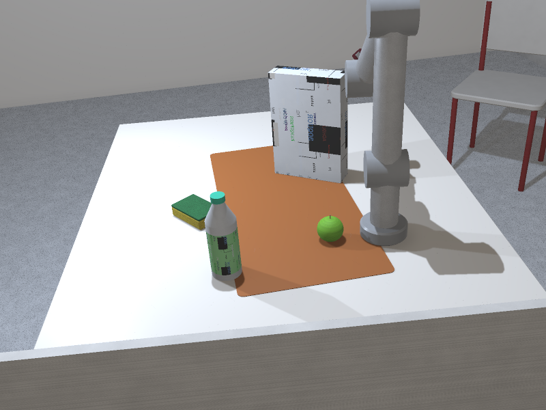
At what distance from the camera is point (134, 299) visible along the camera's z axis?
1215 mm

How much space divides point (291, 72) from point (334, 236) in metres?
0.448

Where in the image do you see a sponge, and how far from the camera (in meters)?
(192, 210), 1.446 meters

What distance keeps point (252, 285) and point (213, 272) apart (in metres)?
0.091

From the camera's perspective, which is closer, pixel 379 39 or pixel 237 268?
pixel 379 39

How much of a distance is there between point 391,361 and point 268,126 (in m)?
1.133

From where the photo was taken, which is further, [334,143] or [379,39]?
[334,143]

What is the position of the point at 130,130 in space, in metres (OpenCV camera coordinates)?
(-0.479, -0.249, 1.989)

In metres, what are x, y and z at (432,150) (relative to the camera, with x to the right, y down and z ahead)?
(0.464, -0.158, 1.718)

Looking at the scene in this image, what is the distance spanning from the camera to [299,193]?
155.0cm

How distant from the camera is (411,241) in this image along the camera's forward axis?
4.367 feet

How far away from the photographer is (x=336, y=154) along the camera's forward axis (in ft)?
5.054

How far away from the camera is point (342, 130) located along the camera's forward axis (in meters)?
1.521

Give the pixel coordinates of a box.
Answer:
(309, 122)

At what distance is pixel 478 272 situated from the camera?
1.219 m

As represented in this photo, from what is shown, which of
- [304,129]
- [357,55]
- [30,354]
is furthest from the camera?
[304,129]

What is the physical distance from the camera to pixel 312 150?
156.6 centimetres

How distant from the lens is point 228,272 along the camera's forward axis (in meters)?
1.238

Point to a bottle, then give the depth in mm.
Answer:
[222, 239], 1194 mm

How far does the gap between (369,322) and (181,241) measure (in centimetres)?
60.2
